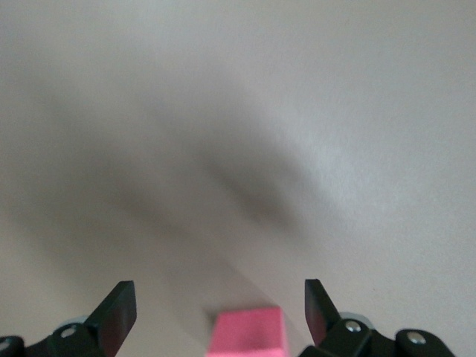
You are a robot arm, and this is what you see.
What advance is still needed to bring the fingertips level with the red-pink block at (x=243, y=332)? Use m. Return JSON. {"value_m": 0.069}
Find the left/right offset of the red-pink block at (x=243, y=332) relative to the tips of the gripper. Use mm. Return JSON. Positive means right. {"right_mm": 15}
